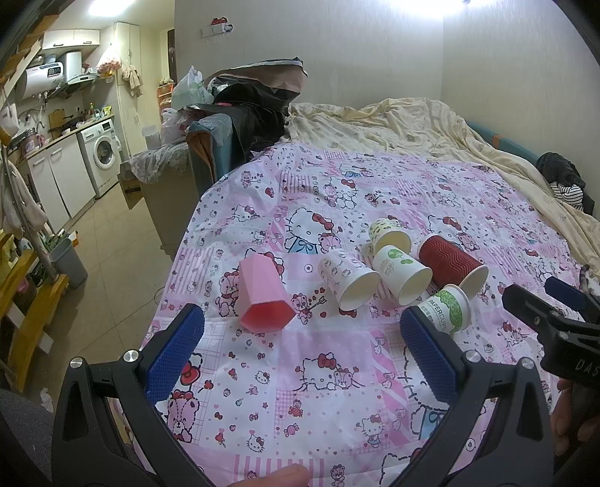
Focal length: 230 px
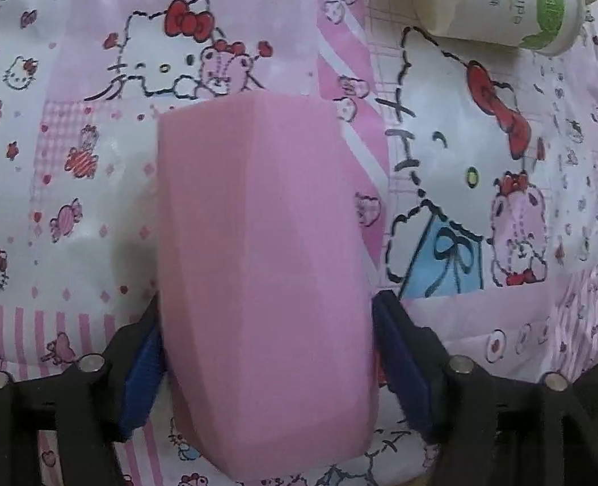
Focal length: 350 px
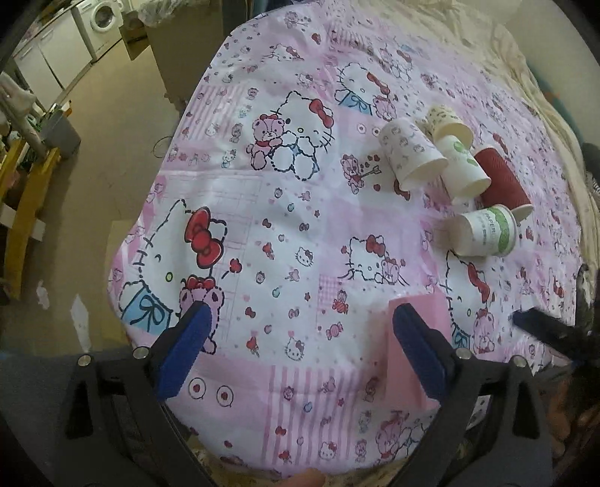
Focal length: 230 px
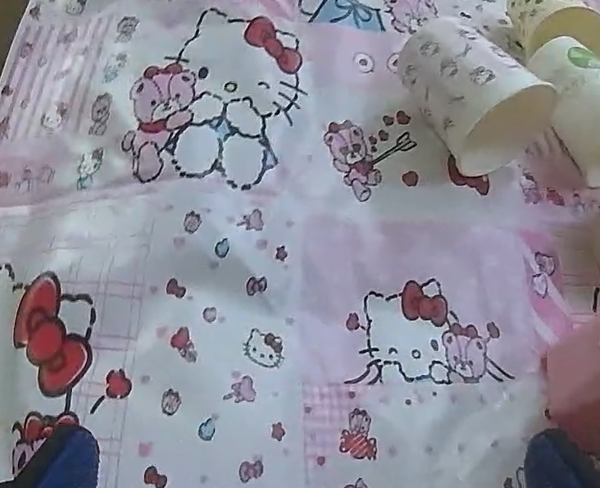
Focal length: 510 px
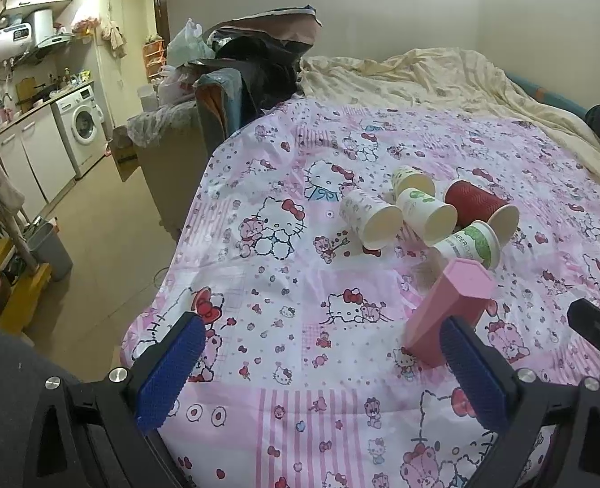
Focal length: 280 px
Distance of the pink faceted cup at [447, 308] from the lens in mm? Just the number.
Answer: 196
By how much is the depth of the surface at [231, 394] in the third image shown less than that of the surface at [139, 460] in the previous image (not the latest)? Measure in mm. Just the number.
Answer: 26
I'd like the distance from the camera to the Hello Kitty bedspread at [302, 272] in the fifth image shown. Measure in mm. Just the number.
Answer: 346
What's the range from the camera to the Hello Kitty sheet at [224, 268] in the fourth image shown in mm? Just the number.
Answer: 222
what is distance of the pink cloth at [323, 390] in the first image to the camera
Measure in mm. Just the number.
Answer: 219
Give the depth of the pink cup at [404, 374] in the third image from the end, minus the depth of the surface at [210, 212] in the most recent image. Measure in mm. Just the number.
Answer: -306
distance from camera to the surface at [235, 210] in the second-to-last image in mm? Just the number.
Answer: 236
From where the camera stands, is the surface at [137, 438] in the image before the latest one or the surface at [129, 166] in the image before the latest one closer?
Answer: surface at [137, 438] in the image before the latest one
